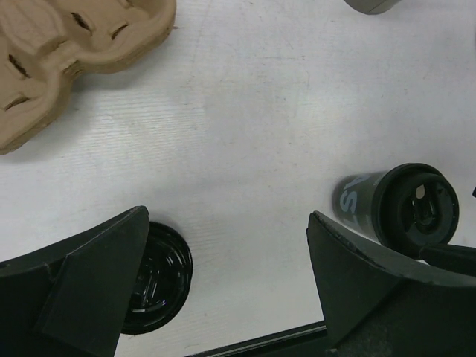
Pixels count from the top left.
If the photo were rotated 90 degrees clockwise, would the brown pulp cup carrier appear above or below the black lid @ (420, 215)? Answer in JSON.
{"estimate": "above"}

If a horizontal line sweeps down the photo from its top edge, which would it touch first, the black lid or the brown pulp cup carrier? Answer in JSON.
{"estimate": "the brown pulp cup carrier"}

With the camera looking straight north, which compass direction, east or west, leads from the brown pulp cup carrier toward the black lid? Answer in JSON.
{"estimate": "east"}

